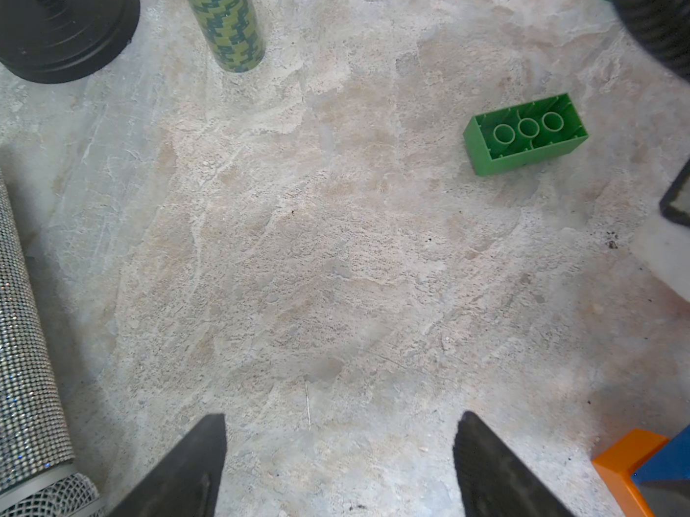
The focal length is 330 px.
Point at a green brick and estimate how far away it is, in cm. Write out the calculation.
Location: (514, 136)
Edge pixels: (517, 105), (532, 163)
Apparent size = √((532 - 517)² + (163 - 105)²) = 60 px
True size ≈ 3.6 cm
Distance = focal length · true size / apparent size = 330 · 3.6 / 60 = 19.8 cm
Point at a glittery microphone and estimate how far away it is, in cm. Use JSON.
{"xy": [18, 475], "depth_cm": 14.1}
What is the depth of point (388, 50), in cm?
24.3
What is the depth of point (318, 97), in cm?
23.4
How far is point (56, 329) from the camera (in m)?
0.196
